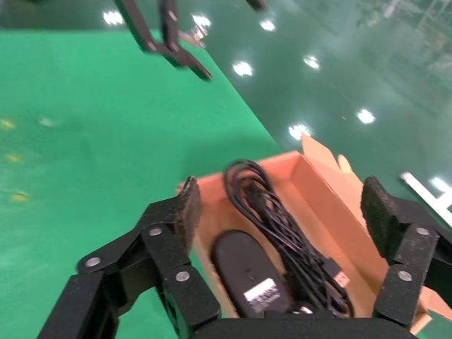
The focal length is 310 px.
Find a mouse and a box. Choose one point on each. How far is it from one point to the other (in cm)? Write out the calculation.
Mouse: at (241, 272), depth: about 34.9 cm
Box: at (333, 204), depth: about 43.6 cm
Difference across the image: about 14.2 cm
Depth difference = 43.6 - 34.9 = 8.7 cm
Distance = sqrt(difference across the image^2 + depth difference^2) = sqrt(14.2^2 + 8.7^2) = 16.7 cm
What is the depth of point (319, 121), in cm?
176.7
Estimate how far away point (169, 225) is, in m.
0.111
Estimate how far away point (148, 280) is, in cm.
10.6
